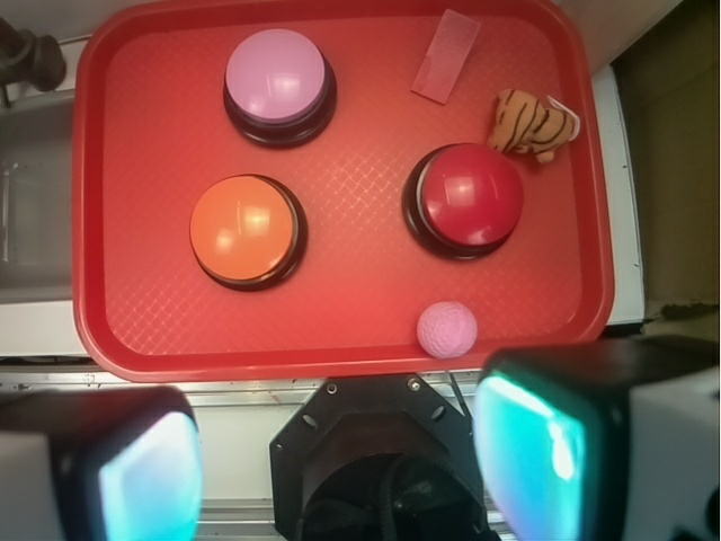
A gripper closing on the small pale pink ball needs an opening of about 0.042m.
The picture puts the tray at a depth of 0.286m.
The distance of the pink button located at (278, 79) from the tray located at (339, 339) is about 0.195m.
